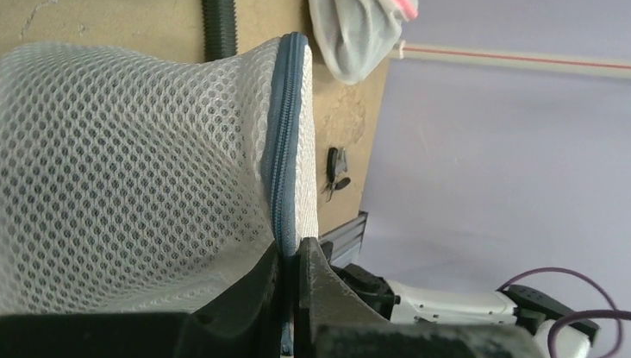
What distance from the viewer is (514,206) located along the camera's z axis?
71.4 centimetres

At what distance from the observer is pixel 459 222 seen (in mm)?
760

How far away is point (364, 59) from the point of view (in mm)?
428

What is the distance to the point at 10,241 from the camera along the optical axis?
5.59 inches

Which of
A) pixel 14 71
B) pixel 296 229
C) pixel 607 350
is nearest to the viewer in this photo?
pixel 296 229

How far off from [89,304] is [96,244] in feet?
0.088

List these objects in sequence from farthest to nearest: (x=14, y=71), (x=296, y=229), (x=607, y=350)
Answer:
(x=607, y=350), (x=14, y=71), (x=296, y=229)

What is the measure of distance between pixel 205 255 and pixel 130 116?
61 millimetres

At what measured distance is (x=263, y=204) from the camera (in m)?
0.127

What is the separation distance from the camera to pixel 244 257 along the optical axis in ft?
0.493

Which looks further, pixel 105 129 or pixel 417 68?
pixel 417 68

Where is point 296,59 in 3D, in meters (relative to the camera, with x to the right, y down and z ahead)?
(-0.007, -0.042, 0.131)

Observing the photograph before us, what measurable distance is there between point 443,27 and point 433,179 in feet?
1.013

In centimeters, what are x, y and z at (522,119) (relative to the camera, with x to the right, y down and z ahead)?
(39.2, -11.2, 69.5)

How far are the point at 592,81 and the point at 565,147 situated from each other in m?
0.120

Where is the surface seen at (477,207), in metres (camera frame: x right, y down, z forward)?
(0.328, 0.057, 0.743)

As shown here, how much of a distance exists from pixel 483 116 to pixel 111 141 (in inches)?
28.35

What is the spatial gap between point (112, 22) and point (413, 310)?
48.2 centimetres

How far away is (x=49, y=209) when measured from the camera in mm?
142

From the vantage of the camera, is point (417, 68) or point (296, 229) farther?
point (417, 68)

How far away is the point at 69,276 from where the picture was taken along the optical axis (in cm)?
14.7

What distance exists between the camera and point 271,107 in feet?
0.413
